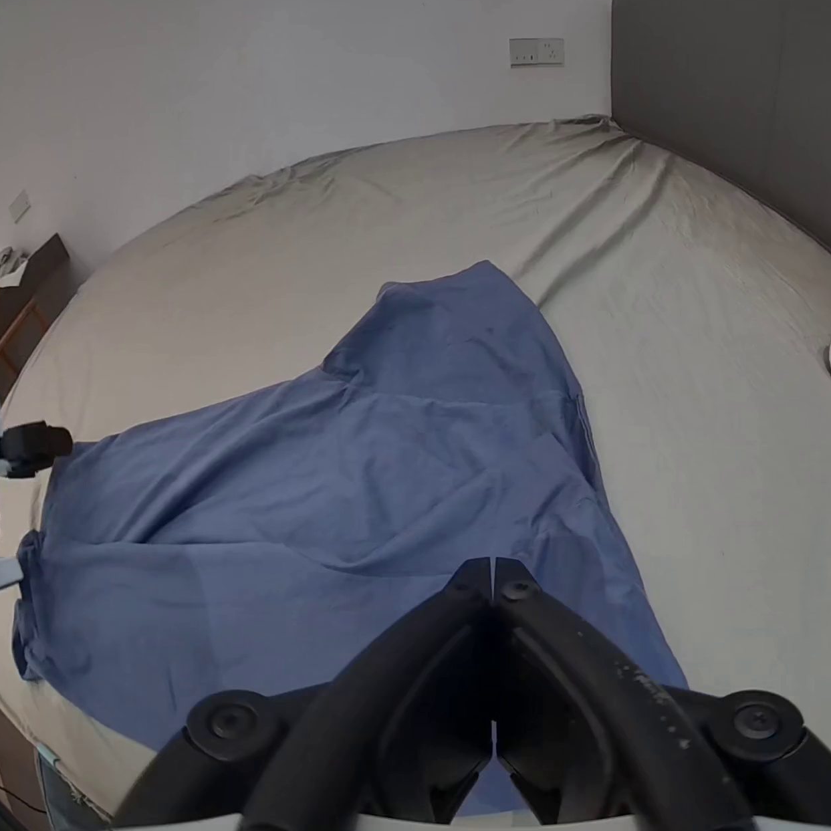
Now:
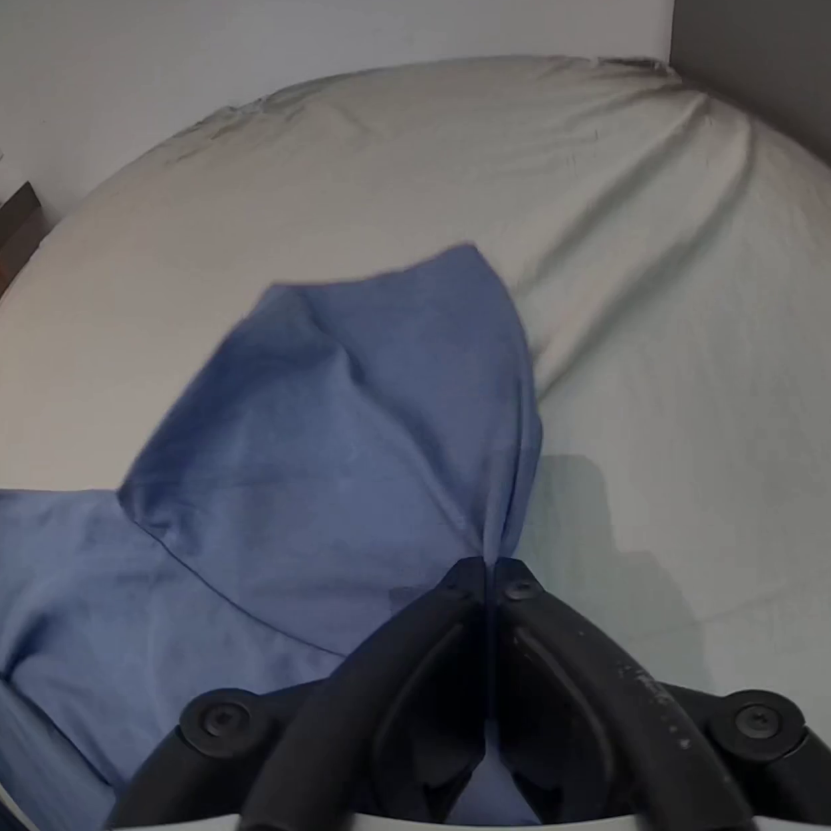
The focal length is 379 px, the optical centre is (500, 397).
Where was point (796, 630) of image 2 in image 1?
[668, 392]
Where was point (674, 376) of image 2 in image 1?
[590, 304]
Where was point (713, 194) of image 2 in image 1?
[622, 220]
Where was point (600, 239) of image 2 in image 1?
[552, 252]
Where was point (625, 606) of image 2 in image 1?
[575, 379]
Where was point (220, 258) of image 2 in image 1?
[328, 276]
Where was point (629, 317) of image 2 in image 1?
[568, 284]
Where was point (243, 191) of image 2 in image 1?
[320, 239]
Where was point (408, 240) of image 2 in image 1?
[452, 261]
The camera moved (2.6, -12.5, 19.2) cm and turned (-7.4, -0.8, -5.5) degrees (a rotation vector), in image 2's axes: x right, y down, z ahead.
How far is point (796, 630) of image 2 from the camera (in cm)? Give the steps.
Same point in image 1: (668, 392)
Lens distortion: too large to triangulate
Depth ≈ 10.5 cm
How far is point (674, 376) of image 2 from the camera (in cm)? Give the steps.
Same point in image 1: (590, 304)
Lens distortion: too large to triangulate
Depth ≈ 17.1 cm
